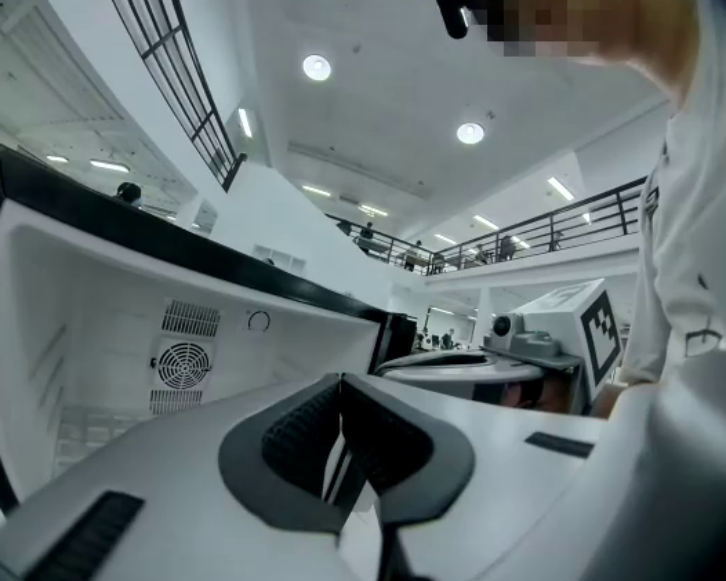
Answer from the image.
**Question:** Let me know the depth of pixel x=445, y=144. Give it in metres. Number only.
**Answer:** 3.79

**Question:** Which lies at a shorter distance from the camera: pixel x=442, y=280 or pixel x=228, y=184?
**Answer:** pixel x=228, y=184

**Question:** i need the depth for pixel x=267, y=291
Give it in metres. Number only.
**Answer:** 0.15

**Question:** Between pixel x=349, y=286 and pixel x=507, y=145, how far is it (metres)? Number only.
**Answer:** 4.44

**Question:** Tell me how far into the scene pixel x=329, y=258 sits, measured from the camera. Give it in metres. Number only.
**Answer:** 4.10

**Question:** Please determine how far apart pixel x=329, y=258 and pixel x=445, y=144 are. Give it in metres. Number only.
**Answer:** 3.57

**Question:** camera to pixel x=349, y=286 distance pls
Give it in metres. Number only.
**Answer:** 4.27

